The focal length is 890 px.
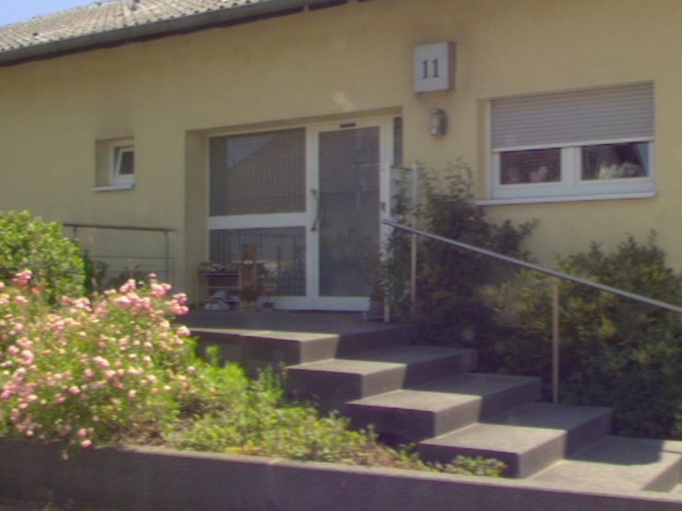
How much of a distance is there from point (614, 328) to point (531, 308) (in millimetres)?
741

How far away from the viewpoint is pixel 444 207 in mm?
7637

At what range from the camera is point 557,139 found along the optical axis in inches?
319

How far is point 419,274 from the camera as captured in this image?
8.24 metres

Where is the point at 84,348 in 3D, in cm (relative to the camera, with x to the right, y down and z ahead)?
(-172, 61, 629)

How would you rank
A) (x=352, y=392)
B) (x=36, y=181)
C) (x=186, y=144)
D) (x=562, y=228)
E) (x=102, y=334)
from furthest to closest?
(x=36, y=181) > (x=186, y=144) > (x=562, y=228) > (x=102, y=334) > (x=352, y=392)

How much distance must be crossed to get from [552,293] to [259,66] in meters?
4.55

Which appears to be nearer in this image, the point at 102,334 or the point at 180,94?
the point at 102,334

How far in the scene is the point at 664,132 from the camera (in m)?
7.37

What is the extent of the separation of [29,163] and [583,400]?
855cm

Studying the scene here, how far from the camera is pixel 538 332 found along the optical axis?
24.6 feet

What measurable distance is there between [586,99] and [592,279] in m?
1.90

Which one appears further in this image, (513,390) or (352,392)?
(513,390)

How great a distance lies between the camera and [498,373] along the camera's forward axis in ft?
23.7

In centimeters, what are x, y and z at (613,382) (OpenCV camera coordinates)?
(207, 93, 656)

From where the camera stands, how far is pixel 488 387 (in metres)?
6.39

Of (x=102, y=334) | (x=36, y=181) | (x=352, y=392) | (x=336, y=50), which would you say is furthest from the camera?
(x=36, y=181)

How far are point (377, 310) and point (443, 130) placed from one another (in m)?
1.82

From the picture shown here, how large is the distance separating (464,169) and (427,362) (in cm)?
252

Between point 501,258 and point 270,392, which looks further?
point 501,258

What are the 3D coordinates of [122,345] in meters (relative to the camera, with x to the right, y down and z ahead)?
(-1.52, 0.61, 6.52)

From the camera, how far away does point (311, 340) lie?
6.40 metres

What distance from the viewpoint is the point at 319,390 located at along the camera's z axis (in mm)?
5944
